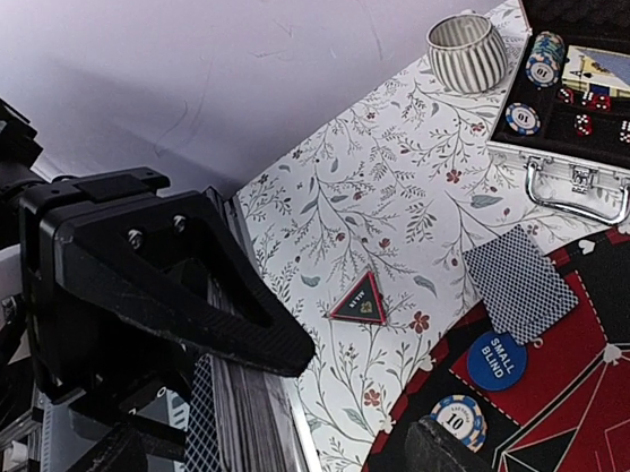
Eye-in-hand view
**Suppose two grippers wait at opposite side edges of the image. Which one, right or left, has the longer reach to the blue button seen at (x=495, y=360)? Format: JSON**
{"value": "left"}

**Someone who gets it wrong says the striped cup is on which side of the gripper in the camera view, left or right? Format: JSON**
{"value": "left"}

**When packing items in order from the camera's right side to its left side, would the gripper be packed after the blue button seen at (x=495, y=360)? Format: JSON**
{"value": "yes"}

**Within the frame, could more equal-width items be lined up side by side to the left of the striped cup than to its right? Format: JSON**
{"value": "yes"}

